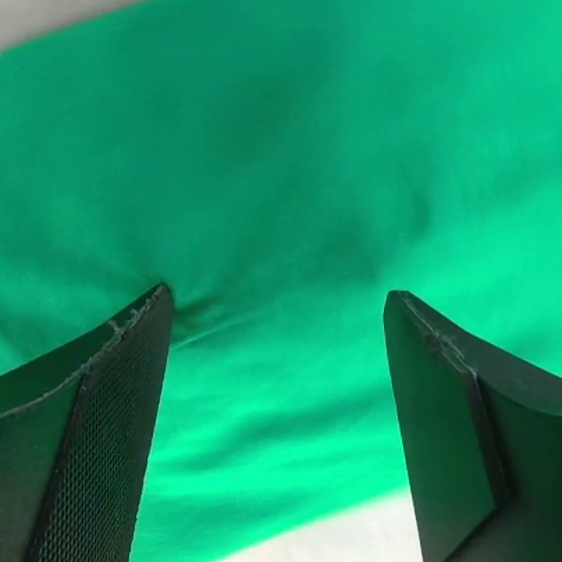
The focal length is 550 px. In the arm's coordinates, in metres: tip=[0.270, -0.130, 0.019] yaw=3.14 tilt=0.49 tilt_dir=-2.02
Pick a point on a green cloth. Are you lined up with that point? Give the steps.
Green cloth: pixel (473, 113)
Going straight down, the gripper lands at: (277, 291)
Error right in the image: about 0.054 m
Error up in the image: about 0.048 m
Image right, in the arm's axes = (cos(yaw), sin(yaw)) = (cos(3.14), sin(3.14)) = (-1.000, 0.002)
Image up, in the arm's axes = (-sin(yaw), cos(yaw)) = (-0.002, -1.000)
Move = error right * image right + error up * image up = 0.054 * (-1.000, 0.002) + 0.048 * (-0.002, -1.000) = (-0.054, -0.048) m
Goal = tip + move = (0.270, -0.130) + (-0.054, -0.048) = (0.216, -0.178) m
Length of the move = sqrt((-0.054)^2 + (-0.048)^2) = 0.072 m
Lined up (within 0.02 m)? 0.072 >= 0.02, so no
